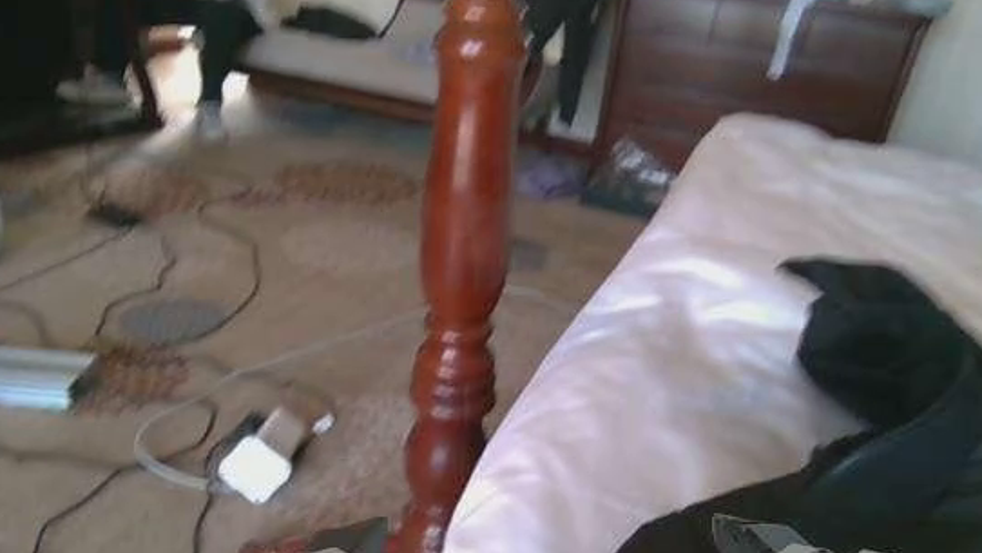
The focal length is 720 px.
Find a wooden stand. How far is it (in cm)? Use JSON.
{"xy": [481, 44], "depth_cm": 63.6}
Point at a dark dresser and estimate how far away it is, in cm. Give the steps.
Position in the image: (698, 40)
Endpoints: (616, 60), (895, 106)
Apparent size = √((895 − 616)² + (106 − 60)²) = 283 px
Physical size ≈ 111.3 cm
Depth = focal length × physical size ÷ apparent size = 720 × 111.3 ÷ 283 = 283.2 cm
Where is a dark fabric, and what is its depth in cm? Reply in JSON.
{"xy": [227, 22], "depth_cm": 301.8}
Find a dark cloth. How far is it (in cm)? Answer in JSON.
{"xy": [964, 479], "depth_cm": 36.4}
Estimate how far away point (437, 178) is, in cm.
70.1
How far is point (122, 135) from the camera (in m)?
2.965
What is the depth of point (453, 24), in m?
0.632
